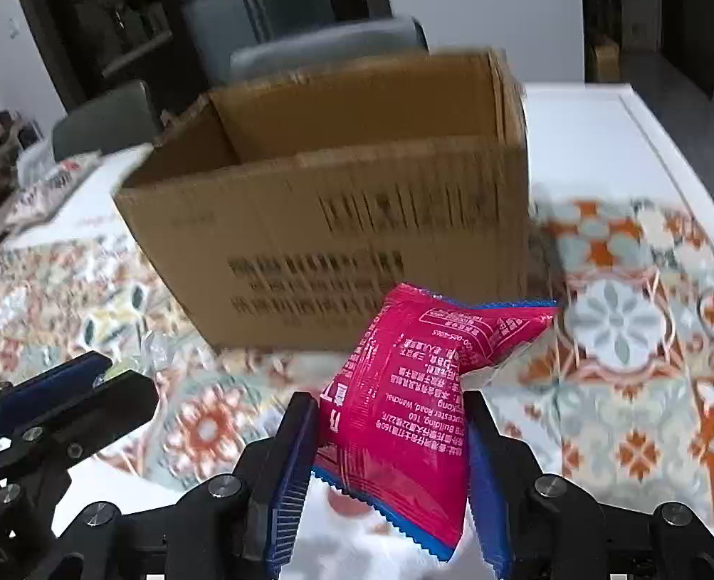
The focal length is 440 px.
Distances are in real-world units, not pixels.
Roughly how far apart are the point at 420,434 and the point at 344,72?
10.86 inches

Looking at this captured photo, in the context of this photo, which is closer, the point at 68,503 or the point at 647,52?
the point at 68,503

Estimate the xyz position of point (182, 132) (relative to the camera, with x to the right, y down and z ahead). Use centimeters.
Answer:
(-13.3, -11.8, 29.7)

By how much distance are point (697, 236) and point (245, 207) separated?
354mm

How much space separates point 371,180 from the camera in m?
0.19

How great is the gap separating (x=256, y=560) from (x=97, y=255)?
564 millimetres

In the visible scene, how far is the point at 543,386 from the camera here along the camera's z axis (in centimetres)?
24.7

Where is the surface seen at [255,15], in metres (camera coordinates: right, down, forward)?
(-0.384, -0.993, 1.341)

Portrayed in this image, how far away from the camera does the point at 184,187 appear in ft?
0.70

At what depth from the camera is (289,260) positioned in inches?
9.39

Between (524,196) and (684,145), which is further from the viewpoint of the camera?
(684,145)

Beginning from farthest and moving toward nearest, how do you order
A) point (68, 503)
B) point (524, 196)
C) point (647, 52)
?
point (647, 52)
point (68, 503)
point (524, 196)

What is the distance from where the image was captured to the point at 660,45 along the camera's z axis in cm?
239.6

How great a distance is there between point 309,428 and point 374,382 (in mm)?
20

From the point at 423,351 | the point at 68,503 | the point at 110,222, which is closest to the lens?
the point at 423,351

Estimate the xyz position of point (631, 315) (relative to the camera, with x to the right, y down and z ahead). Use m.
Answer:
(0.190, 0.018, 0.262)

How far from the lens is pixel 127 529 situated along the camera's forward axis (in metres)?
0.07

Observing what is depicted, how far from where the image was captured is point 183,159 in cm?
29.8

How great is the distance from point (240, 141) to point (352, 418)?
310 mm

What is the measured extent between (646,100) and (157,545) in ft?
8.88

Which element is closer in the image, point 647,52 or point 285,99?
point 285,99

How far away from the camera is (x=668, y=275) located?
274 mm

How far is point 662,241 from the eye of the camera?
11.74 inches
